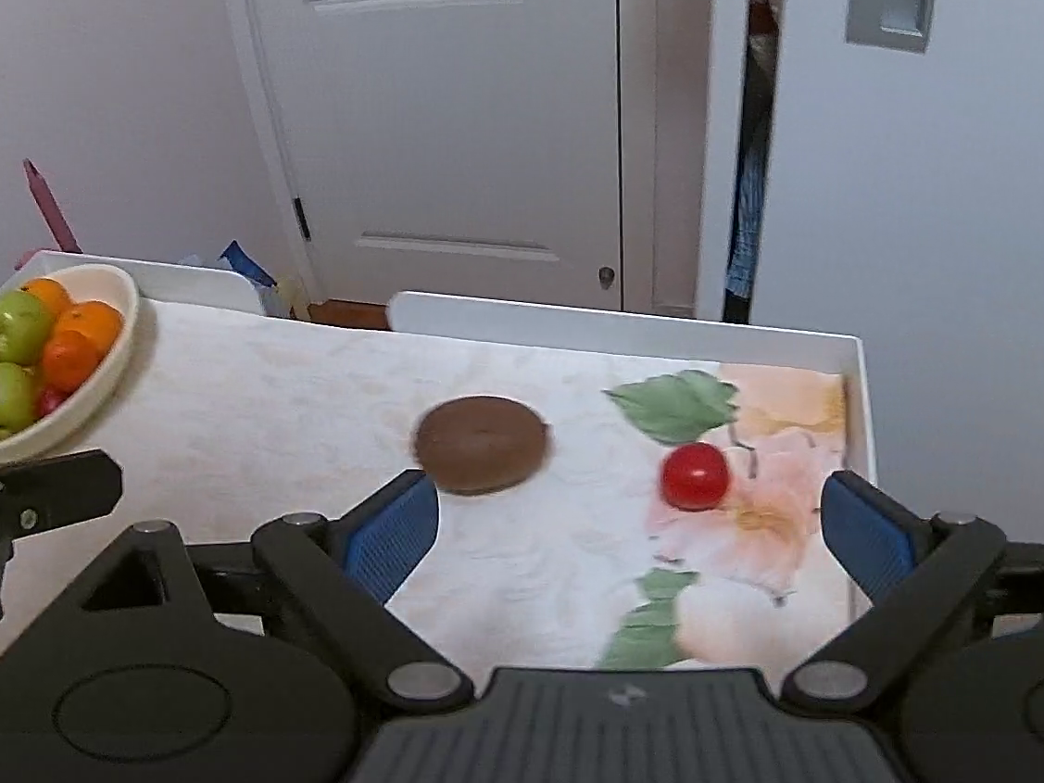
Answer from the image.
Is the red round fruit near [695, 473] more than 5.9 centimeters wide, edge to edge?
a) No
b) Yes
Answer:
a)
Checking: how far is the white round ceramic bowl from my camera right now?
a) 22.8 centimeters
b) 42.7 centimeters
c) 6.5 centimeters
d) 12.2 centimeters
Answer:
b)
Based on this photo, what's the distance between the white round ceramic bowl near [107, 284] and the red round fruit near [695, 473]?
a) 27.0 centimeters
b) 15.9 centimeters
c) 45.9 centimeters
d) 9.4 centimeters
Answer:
c)
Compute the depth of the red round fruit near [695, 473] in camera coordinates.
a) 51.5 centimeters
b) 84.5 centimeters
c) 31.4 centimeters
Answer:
c)
